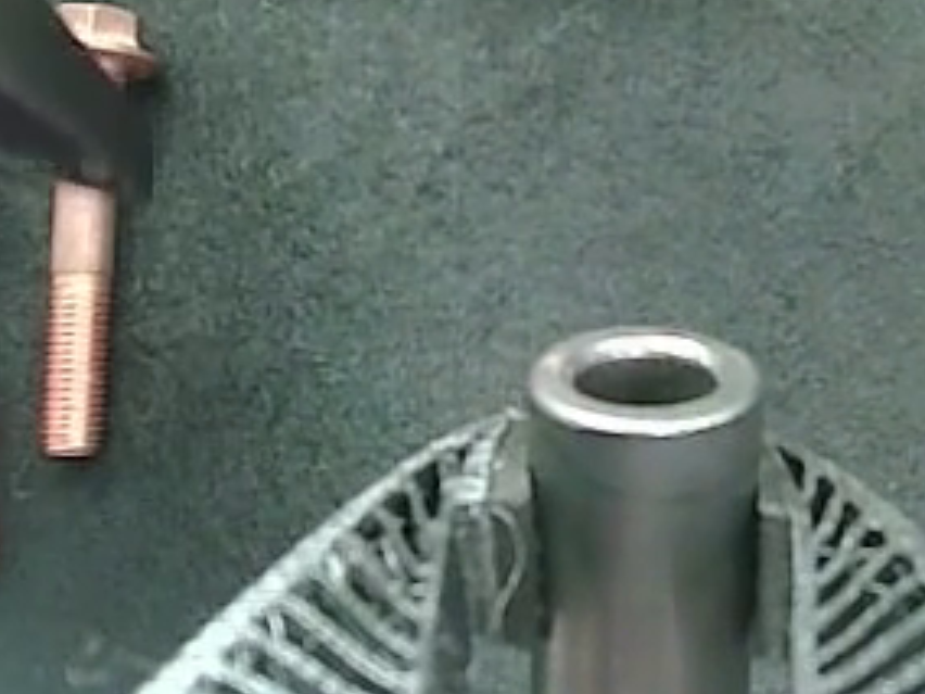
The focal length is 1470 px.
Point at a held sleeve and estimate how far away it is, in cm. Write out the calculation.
Pixel: (643, 627)
Edge pixels: (542, 568), (757, 568)
Span in the image = 757 − 542 = 215 px
Actual span ≈ 1.8 cm
Distance from the camera = focal length × actual span / span in the image = 1470 × 1.8 / 215 = 12.3 cm
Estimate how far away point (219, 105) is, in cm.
26.3
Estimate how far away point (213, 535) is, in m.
0.242
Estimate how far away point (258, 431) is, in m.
0.246
